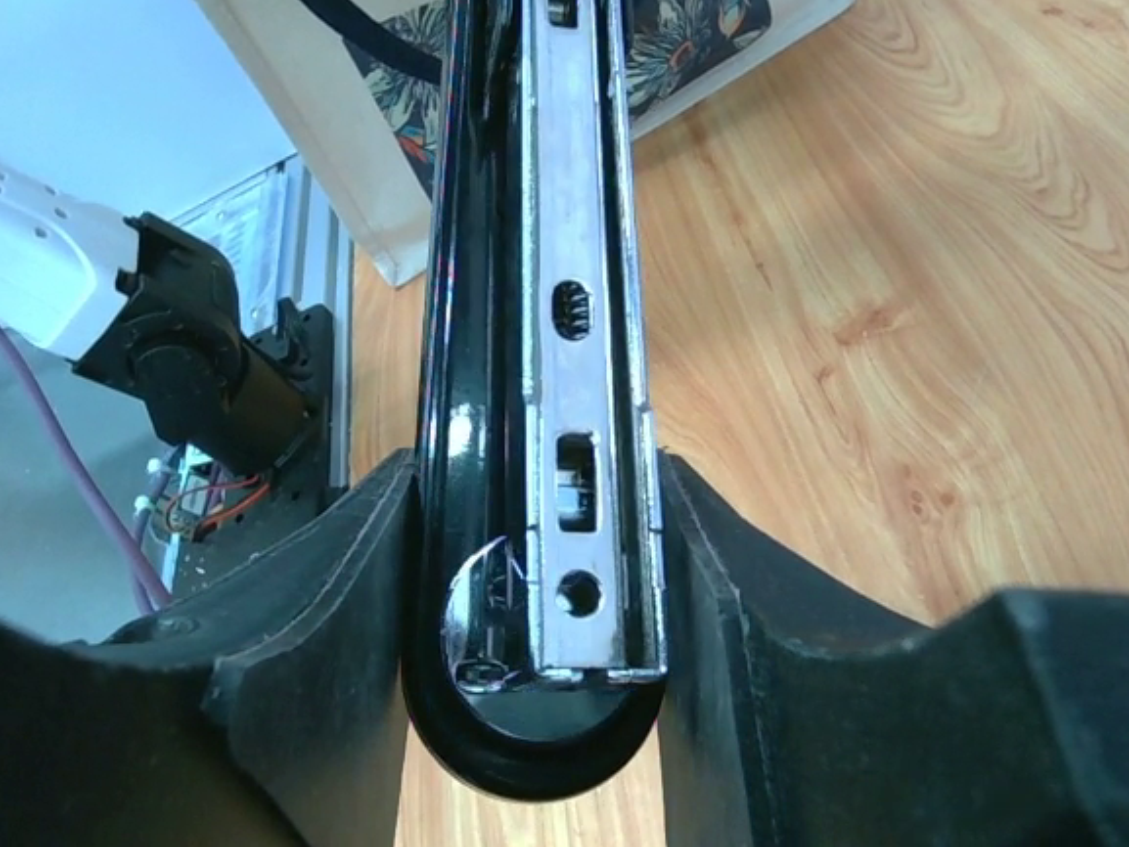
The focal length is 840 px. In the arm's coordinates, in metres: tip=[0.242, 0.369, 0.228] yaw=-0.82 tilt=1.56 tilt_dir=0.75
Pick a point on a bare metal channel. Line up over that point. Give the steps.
Bare metal channel: at (574, 302)
Going straight down, the gripper lands at: (498, 476)
Offset right in the image ≈ 0.025 m
Offset up in the image ≈ 0.011 m
Image right, in the arm's axes = (cos(yaw), sin(yaw)) = (cos(-0.82), sin(-0.82)) = (0.682, -0.731)
Image up, in the arm's axes = (-sin(yaw), cos(yaw)) = (0.731, 0.682)
Move = offset right × image right + offset up × image up = 0.025 × (0.682, -0.731) + 0.011 × (0.731, 0.682) = (0.025, -0.011) m
New position = tip + move = (0.242, 0.369) + (0.025, -0.011) = (0.267, 0.358) m
Length of the move = √(0.025² + (-0.011)²) = 0.027 m
Already lined up (within 0.02 m)? 0.027 ≥ 0.02, so no
